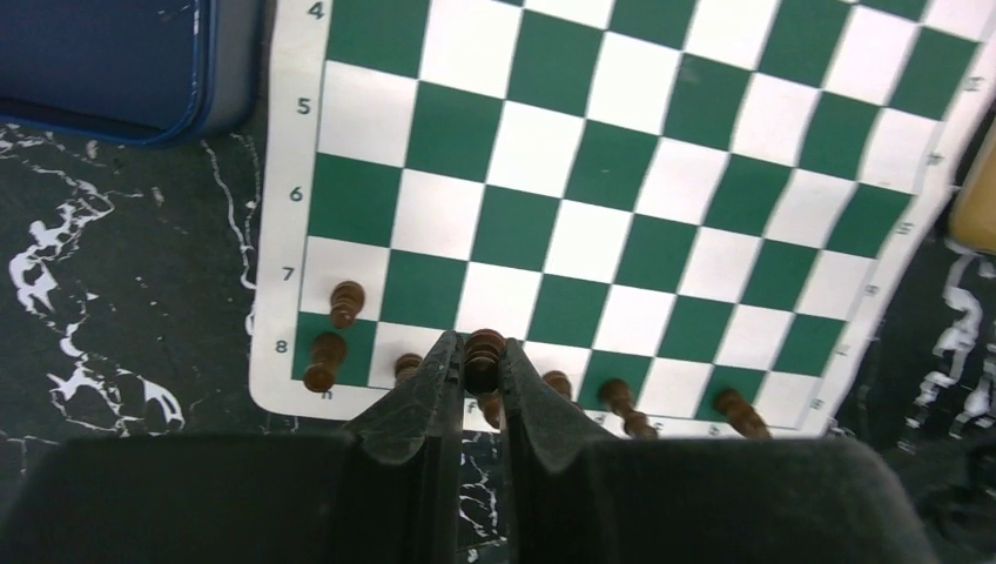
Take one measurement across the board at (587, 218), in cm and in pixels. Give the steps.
Real size ≈ 34.1 cm
Opposite edges: (262, 218), (933, 218)
Apparent size = 933 − 262 = 671 px
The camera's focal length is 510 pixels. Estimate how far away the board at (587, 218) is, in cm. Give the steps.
Distance = focal length × real size / apparent size = 510 × 34.1 / 671 = 25.9 cm
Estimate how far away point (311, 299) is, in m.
0.236
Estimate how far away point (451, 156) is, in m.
0.222
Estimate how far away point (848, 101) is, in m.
0.241
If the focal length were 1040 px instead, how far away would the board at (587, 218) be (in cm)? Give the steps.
Distance = focal length × real size / apparent size = 1040 × 34.1 / 671 = 52.9 cm
